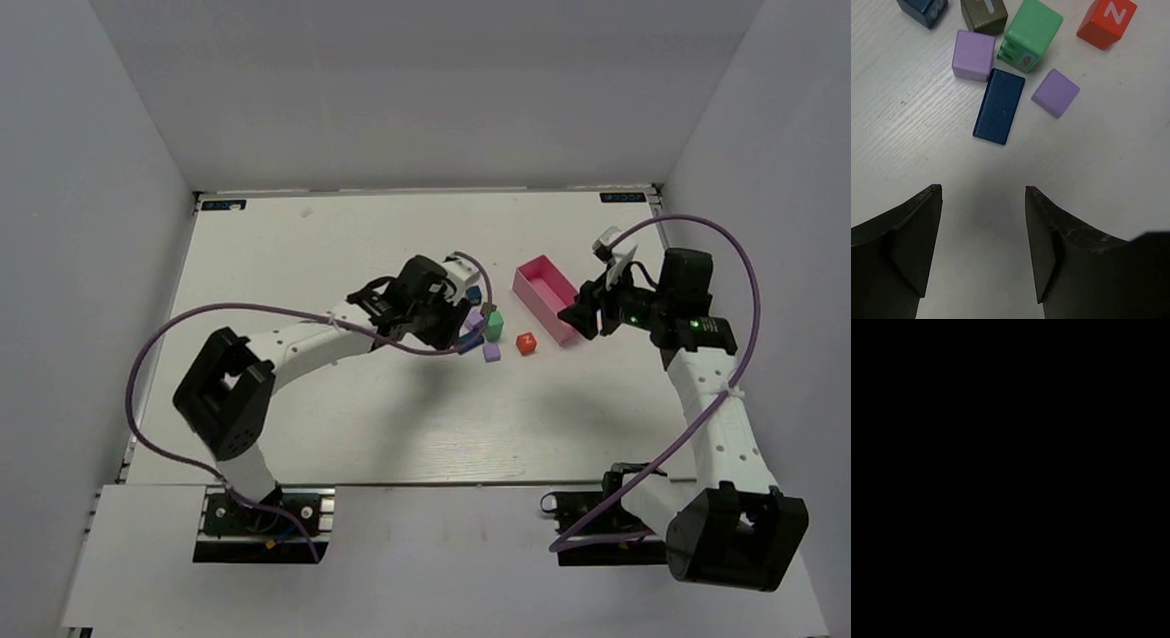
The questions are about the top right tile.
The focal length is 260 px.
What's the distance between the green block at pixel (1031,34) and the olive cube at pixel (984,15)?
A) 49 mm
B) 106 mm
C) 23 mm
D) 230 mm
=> A
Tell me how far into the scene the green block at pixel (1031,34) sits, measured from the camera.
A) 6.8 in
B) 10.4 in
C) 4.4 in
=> A
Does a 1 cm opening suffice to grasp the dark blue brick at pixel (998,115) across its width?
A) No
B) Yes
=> A
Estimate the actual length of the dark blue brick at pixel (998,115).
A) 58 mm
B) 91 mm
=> A
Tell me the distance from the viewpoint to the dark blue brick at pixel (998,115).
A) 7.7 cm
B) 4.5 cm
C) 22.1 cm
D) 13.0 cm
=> C
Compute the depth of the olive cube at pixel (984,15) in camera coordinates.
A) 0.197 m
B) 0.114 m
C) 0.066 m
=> A
